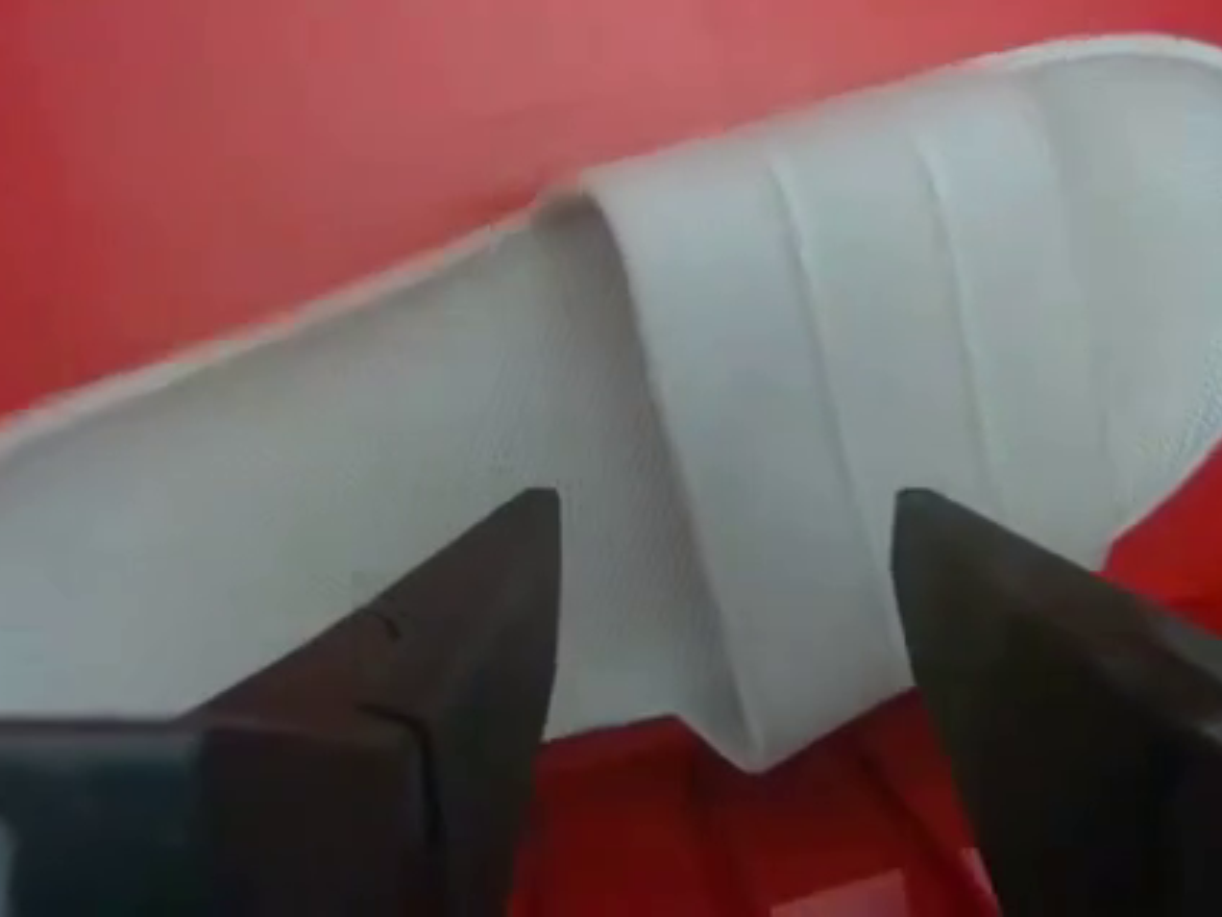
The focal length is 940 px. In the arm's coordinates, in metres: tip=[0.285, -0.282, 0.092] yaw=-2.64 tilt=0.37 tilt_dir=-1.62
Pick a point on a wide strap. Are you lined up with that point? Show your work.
Wide strap: pixel (863, 312)
Where the gripper would land: (618, 479)
Gap right in the picture ≈ 0.033 m
Gap up in the picture ≈ 0.029 m
Picture right, in the arm's axes = (cos(yaw), sin(yaw)) = (cos(-2.64), sin(-2.64)) = (-0.877, -0.481)
Picture up, in the arm's axes = (-sin(yaw), cos(yaw)) = (0.481, -0.877)
Move = gap right · picture right + gap up · picture up = 0.033 · (-0.877, -0.481) + 0.029 · (0.481, -0.877) = (-0.015, -0.041) m
New position = tip + move = (0.285, -0.282) + (-0.015, -0.041) = (0.270, -0.323) m
Length of the move = √((-0.015)² + (-0.041)²) = 0.044 m
Lined up (within 0.02 m)? 0.044 ≥ 0.02, so no
